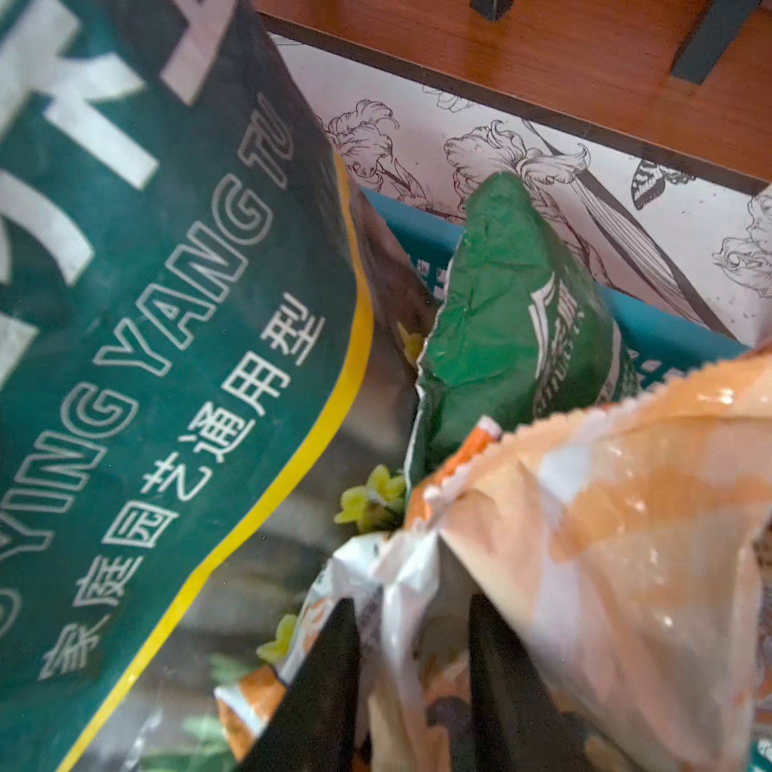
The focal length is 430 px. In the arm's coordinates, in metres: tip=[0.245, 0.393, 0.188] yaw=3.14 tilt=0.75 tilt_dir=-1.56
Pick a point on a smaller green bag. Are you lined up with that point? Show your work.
Smaller green bag: pixel (527, 355)
Where the gripper would land if lowered vertically: (422, 556)
Offset right in the image ≈ 0.031 m
Offset up in the image ≈ 0.064 m
Image right, in the arm's axes = (cos(yaw), sin(yaw)) = (cos(3.14), sin(3.14)) = (-1.000, 0.002)
Image up, in the arm's axes = (-sin(yaw), cos(yaw)) = (-0.002, -1.000)
Move = offset right × image right + offset up × image up = 0.031 × (-1.000, 0.002) + 0.064 × (-0.002, -1.000) = (-0.031, -0.064) m
Target = tip + move = (0.245, 0.393) + (-0.031, -0.064) = (0.214, 0.329) m
Length of the move = √((-0.031)² + (-0.064)²) = 0.071 m
Lined up (within 0.02 m)? 0.071 ≥ 0.02, so no
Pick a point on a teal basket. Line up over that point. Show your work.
Teal basket: pixel (678, 347)
Where the gripper would land if lowered vertically: (422, 556)
Offset right in the image ≈ 0.112 m
Offset up in the image ≈ 0.089 m
Image right, in the arm's axes = (cos(yaw), sin(yaw)) = (cos(3.14), sin(3.14)) = (-1.000, 0.002)
Image up, in the arm's axes = (-sin(yaw), cos(yaw)) = (-0.002, -1.000)
Move = offset right × image right + offset up × image up = 0.112 × (-1.000, 0.002) + 0.089 × (-0.002, -1.000) = (-0.112, -0.089) m
Target = tip + move = (0.245, 0.393) + (-0.112, -0.089) = (0.133, 0.304) m
Length of the move = √((-0.112)² + (-0.089)²) = 0.143 m
Lined up before moving (within 0.02 m)? 0.143 ≥ 0.02, so no
